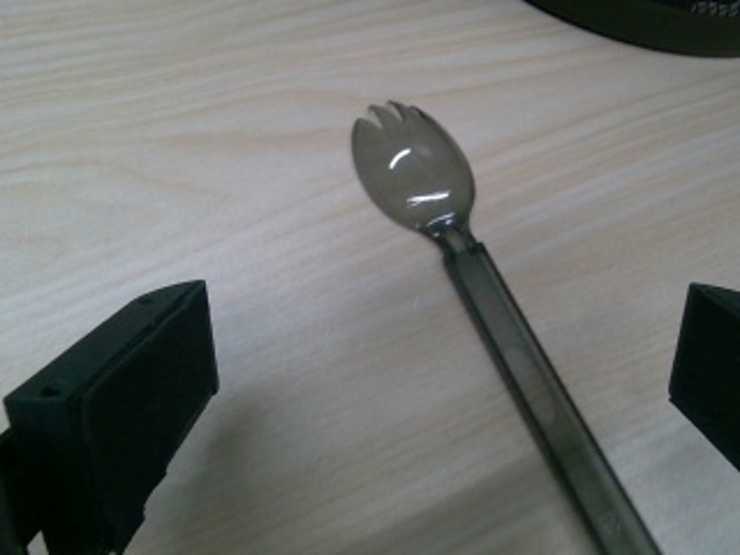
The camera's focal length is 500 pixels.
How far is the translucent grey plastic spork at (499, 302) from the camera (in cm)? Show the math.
Real span ≈ 12.4 cm
Edge pixels: (371, 107), (635, 509)
Span in the image = √((635 - 371)² + (509 - 107)²) = 481 px
Distance from the camera = focal length × real span / span in the image = 500 × 12.4 / 481 = 12.9 cm
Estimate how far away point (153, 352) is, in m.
0.07
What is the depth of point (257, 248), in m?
0.12
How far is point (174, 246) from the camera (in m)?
0.12
